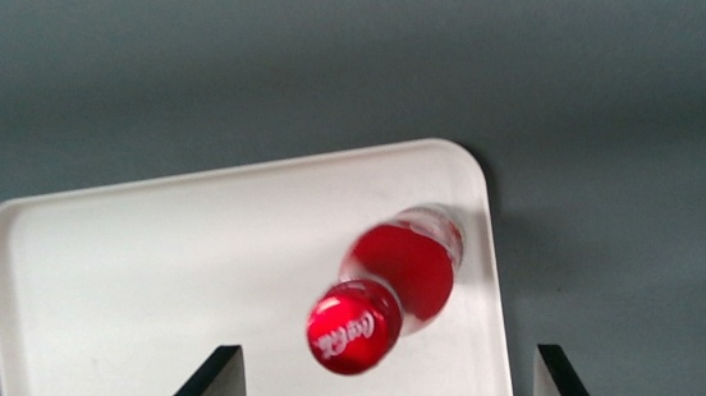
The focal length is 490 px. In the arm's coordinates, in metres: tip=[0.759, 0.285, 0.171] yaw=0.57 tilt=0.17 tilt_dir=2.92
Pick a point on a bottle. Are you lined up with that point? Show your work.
Bottle: pixel (390, 290)
Spot straight below the gripper: (388, 347)
Gap right in the picture: about -0.001 m
Gap up in the picture: about 0.016 m
Picture right, in the arm's axes = (cos(yaw), sin(yaw)) = (cos(0.57), sin(0.57)) = (0.842, 0.540)
Picture up, in the arm's axes = (-sin(yaw), cos(yaw)) = (-0.540, 0.842)
Move = gap right * picture right + gap up * picture up = -0.001 * (0.842, 0.540) + 0.016 * (-0.540, 0.842) = (-0.009, 0.013) m
New position = tip + move = (0.759, 0.285) + (-0.009, 0.013) = (0.750, 0.298) m
Distance to move = sqrt((-0.009)^2 + 0.013^2) = 0.016 m
Lined up (within 0.02 m)? 0.016 < 0.02, so yes
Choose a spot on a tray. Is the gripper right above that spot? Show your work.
Tray: pixel (125, 280)
Spot straight below the gripper: (388, 347)
Gap right in the picture: about -0.229 m
Gap up in the picture: about -0.013 m (as if seen from straight overhead; perspective puts the point's pixel above the landing spot)
Picture right, in the arm's axes = (cos(yaw), sin(yaw)) = (cos(0.57), sin(0.57)) = (0.842, 0.540)
Picture up, in the arm's axes = (-sin(yaw), cos(yaw)) = (-0.540, 0.842)
Move = gap right * picture right + gap up * picture up = -0.229 * (0.842, 0.540) + (-0.013) * (-0.540, 0.842) = (-0.186, -0.135) m
New position = tip + move = (0.759, 0.285) + (-0.186, -0.135) = (0.573, 0.150) m
Distance to move = sqrt((-0.186)^2 + (-0.135)^2) = 0.230 m
Lined up (within 0.02 m)? 0.230 >= 0.02, so no
